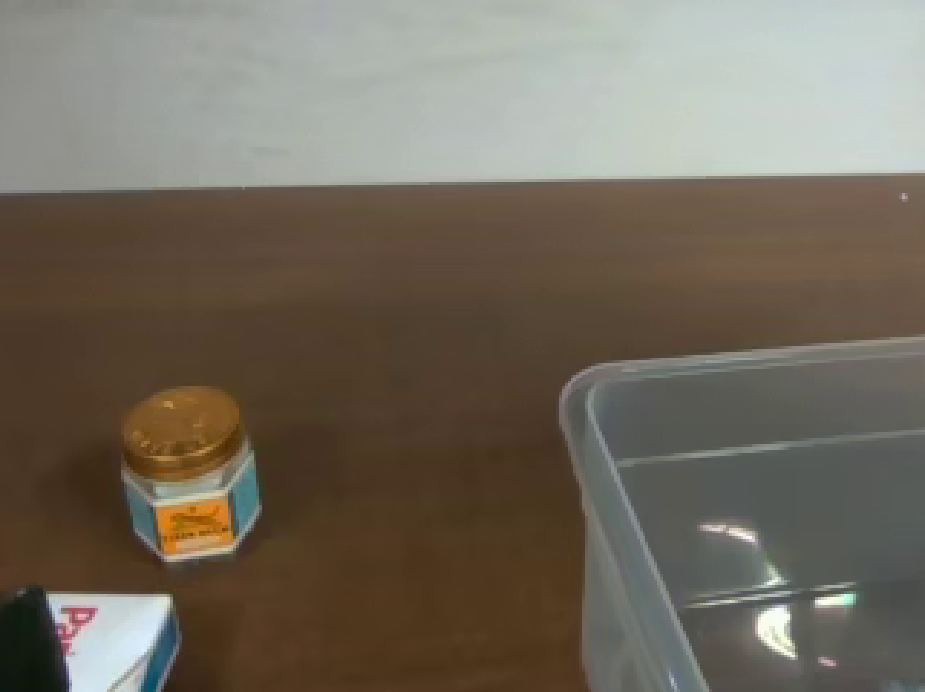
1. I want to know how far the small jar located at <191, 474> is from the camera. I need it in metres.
approximately 0.305 metres
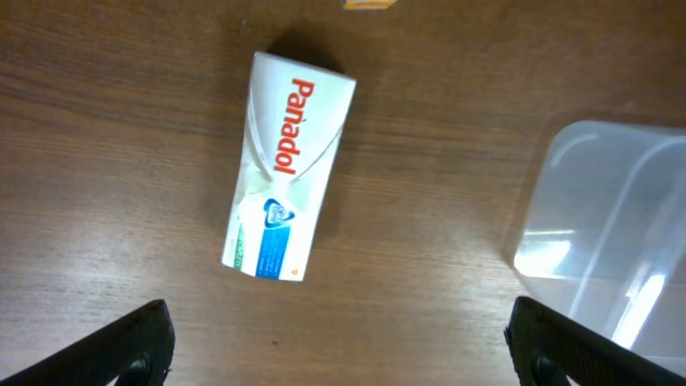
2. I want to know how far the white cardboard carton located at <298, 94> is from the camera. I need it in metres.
approximately 0.170 metres
